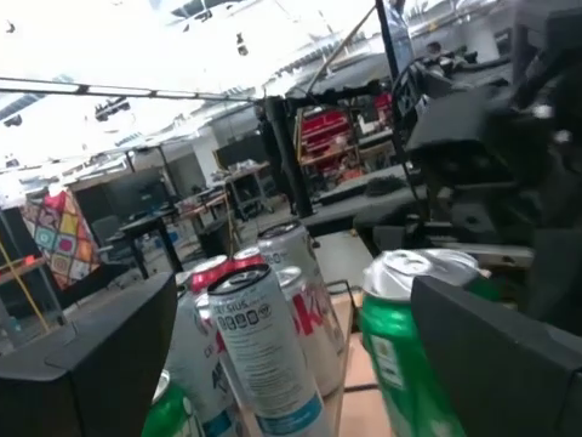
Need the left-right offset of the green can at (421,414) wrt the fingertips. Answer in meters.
0.064 meters to the right

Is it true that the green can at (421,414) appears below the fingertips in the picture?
Yes

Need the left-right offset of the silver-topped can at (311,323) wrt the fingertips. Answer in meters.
0.037 meters to the right

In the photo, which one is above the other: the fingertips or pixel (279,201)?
Pixel (279,201)

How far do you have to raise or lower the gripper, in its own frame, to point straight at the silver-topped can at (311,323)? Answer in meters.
0.159 meters down

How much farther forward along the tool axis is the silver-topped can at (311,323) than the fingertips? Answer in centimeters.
21.7 centimeters

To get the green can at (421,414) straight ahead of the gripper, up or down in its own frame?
Down

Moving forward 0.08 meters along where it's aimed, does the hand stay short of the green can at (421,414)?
No

